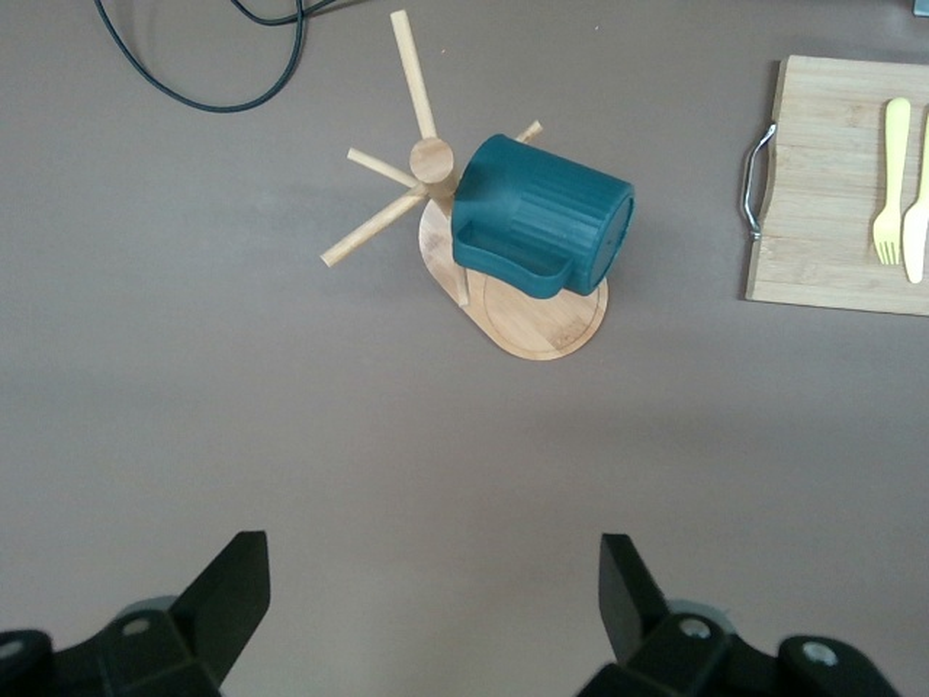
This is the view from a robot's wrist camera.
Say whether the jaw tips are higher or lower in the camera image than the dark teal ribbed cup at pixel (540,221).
lower
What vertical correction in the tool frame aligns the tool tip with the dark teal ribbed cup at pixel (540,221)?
up 12.7 centimeters
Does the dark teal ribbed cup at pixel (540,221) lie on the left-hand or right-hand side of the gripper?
right
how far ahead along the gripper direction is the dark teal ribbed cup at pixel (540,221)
about 18.9 centimeters
